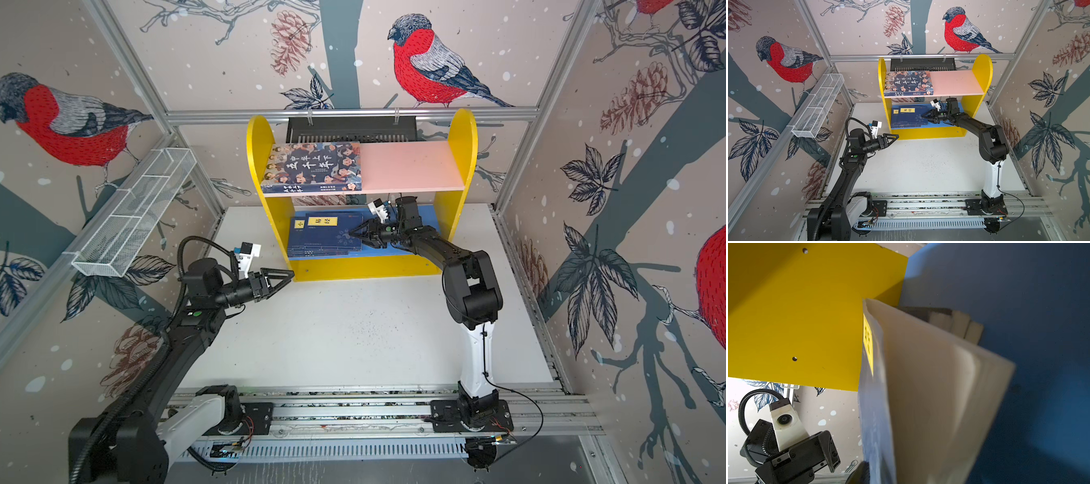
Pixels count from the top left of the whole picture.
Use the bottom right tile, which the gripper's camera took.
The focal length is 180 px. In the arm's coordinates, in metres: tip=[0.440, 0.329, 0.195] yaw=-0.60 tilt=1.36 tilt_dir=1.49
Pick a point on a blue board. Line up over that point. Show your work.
Blue board: pixel (1074, 351)
Going straight down, the gripper lands at: (902, 469)
Gap right in the image ≈ 0.078 m
Gap up in the image ≈ 0.029 m
Image right, in the arm's axes = (cos(yaw), sin(yaw)) = (cos(-0.60), sin(-0.60)) = (0.825, -0.565)
Image up, in the arm's axes = (-sin(yaw), cos(yaw)) = (0.565, 0.825)
Move = gap right × image right + gap up × image up = 0.078 × (0.825, -0.565) + 0.029 × (0.565, 0.825) = (0.081, -0.020) m
Goal = tip + move = (0.440, 0.329) + (0.081, -0.020) = (0.521, 0.309) m
Distance to move = √(0.081² + (-0.020)²) = 0.083 m
Already lined up (within 0.02 m)? 0.083 ≥ 0.02, so no
